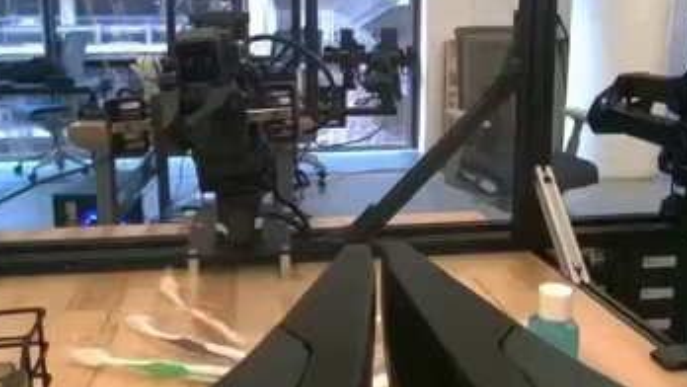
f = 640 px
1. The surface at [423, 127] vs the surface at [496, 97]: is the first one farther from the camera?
yes
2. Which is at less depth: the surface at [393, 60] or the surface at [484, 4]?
the surface at [393, 60]
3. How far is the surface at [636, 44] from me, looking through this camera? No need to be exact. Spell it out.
four hundred sixteen centimetres
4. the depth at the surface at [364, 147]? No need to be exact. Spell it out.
four hundred forty-six centimetres
